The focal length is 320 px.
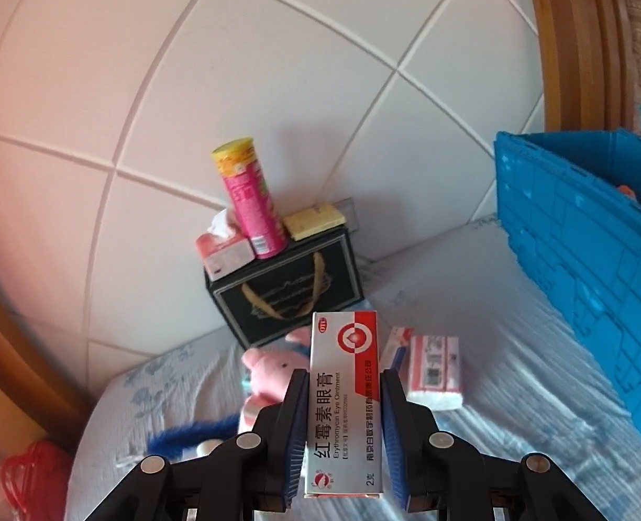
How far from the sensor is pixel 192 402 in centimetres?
57.0

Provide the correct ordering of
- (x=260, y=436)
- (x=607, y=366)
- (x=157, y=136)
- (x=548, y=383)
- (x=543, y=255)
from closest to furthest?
(x=260, y=436) < (x=607, y=366) < (x=548, y=383) < (x=543, y=255) < (x=157, y=136)

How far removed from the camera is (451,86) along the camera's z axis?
638 millimetres

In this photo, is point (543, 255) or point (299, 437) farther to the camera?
point (543, 255)

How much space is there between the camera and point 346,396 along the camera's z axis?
0.099m

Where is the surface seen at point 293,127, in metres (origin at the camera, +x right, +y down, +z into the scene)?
(-0.056, -0.261, 0.597)

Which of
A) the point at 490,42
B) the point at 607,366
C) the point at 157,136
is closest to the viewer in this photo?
the point at 607,366

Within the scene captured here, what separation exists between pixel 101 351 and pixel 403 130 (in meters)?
0.903

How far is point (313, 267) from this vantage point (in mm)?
603

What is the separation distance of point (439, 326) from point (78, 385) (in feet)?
3.134

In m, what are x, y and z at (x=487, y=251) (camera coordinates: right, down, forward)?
(0.401, -0.029, 0.710)

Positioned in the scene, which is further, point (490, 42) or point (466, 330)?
point (490, 42)

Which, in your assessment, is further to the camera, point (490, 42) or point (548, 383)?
point (490, 42)

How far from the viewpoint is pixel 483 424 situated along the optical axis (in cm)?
38.8

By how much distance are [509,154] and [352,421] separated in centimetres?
55.8

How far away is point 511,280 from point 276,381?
52.8 cm

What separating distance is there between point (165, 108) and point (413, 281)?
0.625 m

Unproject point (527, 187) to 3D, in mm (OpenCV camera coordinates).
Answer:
(344, -134, 456)

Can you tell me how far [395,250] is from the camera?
0.805m

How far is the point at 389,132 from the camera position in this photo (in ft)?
2.151

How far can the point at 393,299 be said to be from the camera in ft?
2.185

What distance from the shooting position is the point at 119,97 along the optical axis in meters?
0.459

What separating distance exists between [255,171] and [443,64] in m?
0.499
